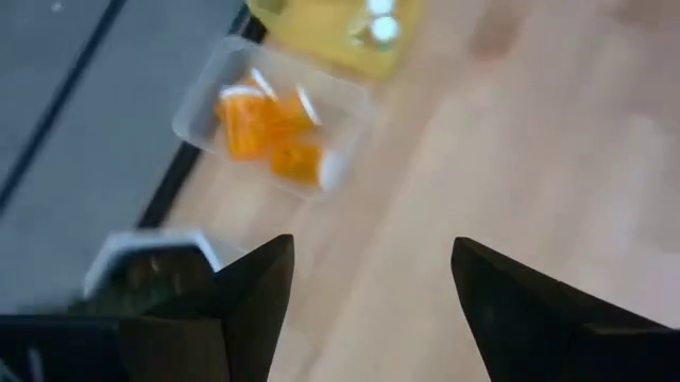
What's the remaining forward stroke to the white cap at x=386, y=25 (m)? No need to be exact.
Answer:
0.34 m
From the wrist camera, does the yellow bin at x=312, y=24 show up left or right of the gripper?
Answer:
left
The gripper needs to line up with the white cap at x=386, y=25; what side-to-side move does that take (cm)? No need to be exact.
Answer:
4 cm to the right
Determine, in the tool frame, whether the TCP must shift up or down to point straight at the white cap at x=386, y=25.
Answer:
up
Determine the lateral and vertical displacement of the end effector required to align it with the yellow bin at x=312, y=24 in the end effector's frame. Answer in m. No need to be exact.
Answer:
0.05 m to the left, 0.11 m up
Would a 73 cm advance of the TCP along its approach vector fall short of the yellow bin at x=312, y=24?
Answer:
no
